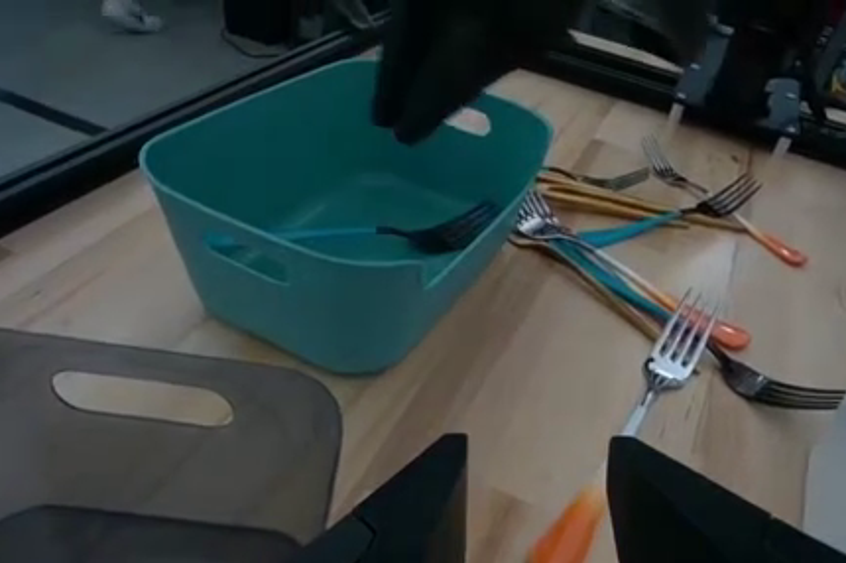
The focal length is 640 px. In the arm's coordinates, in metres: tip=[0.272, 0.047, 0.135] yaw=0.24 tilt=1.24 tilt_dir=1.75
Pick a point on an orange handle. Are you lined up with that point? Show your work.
Orange handle: at (557, 554)
Spot straight below the gripper: below the picture
Offset right in the picture ~ 0.042 m
Offset up in the picture ~ 0.079 m
Picture right, in the arm's axes = (cos(yaw), sin(yaw)) = (cos(0.24), sin(0.24)) = (0.971, 0.238)
Picture up, in the arm's axes = (-sin(yaw), cos(yaw)) = (-0.238, 0.971)
Move = offset right * picture right + offset up * picture up = 0.042 * (0.971, 0.238) + 0.079 * (-0.238, 0.971) = (0.022, 0.087) m
Target = tip + move = (0.272, 0.047) + (0.022, 0.087) = (0.294, 0.134) m
Length of the move = sqrt(0.022**2 + 0.087**2) = 0.090 m
Lined up (within 0.02 m)? 0.090 >= 0.02, so no
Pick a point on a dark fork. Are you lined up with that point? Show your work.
Dark fork: at (764, 390)
Spot straight below the gripper: below the picture
Offset right in the picture ~ 0.164 m
Offset up in the picture ~ 0.188 m
Picture right, in the arm's axes = (cos(yaw), sin(yaw)) = (cos(0.24), sin(0.24)) = (0.971, 0.238)
Picture up, in the arm's axes = (-sin(yaw), cos(yaw)) = (-0.238, 0.971)
Move = offset right * picture right + offset up * picture up = 0.164 * (0.971, 0.238) + 0.188 * (-0.238, 0.971) = (0.114, 0.222) m
Target = tip + move = (0.272, 0.047) + (0.114, 0.222) = (0.386, 0.269) m
Length of the move = sqrt(0.114**2 + 0.222**2) = 0.250 m
Lined up (within 0.02 m)? 0.250 >= 0.02, so no
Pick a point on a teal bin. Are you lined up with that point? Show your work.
Teal bin: at (282, 166)
Spot straight below the gripper: below the picture
Offset right in the picture ~ -0.120 m
Offset up in the picture ~ 0.288 m
Picture right, in the arm's axes = (cos(yaw), sin(yaw)) = (cos(0.24), sin(0.24)) = (0.971, 0.238)
Picture up, in the arm's axes = (-sin(yaw), cos(yaw)) = (-0.238, 0.971)
Move = offset right * picture right + offset up * picture up = -0.120 * (0.971, 0.238) + 0.288 * (-0.238, 0.971) = (-0.185, 0.251) m
Target = tip + move = (0.272, 0.047) + (-0.185, 0.251) = (0.087, 0.298) m
Length of the move = sqrt((-0.185)**2 + 0.251**2) = 0.312 m
Lined up (within 0.02 m)? 0.312 >= 0.02, so no
